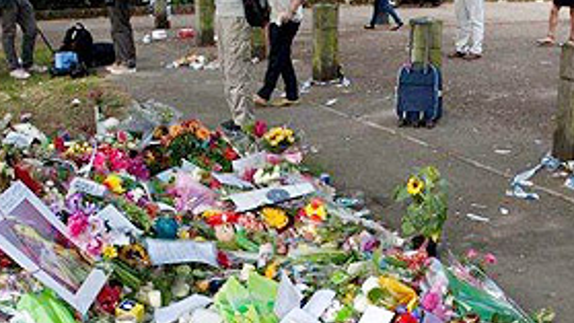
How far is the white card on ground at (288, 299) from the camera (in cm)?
396.7
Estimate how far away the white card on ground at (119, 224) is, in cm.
452.7
